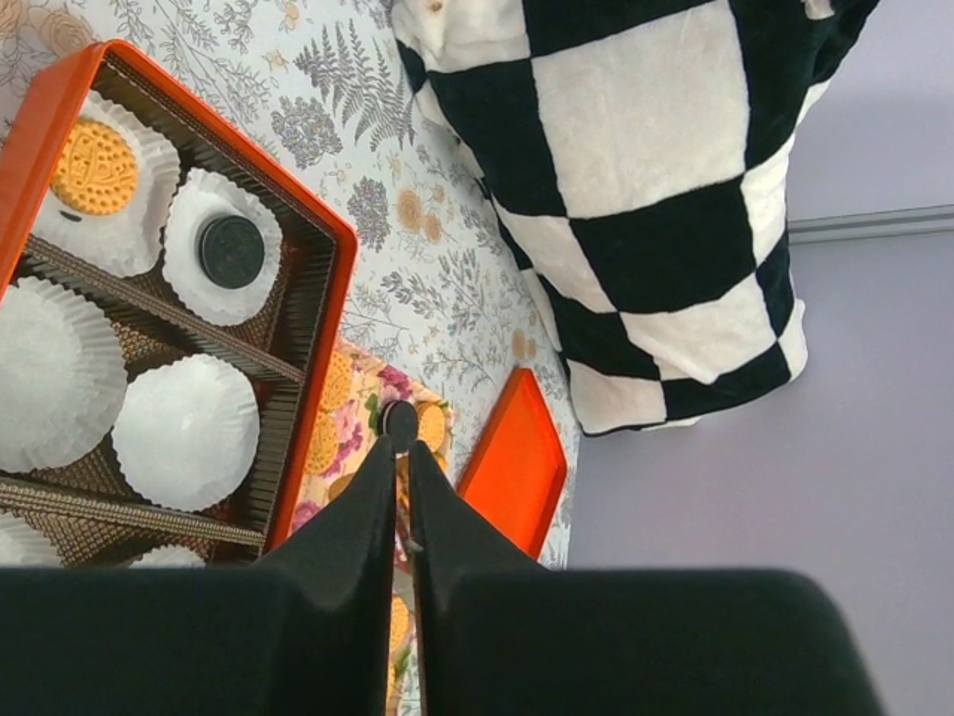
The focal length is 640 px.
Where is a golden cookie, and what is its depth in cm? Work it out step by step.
Position in the image: (96, 172)
Edges: (78, 211), (117, 133)
Span in the image = sqrt((117 - 78)^2 + (211 - 133)^2) = 87 px
True span: about 4.7 cm
Depth = focal length * true span / span in the image = 640 * 4.7 / 87 = 34.6 cm
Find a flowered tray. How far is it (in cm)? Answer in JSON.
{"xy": [380, 384], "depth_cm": 55.4}
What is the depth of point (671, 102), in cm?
51.6
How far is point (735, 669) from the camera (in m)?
0.03
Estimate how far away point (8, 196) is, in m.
0.28
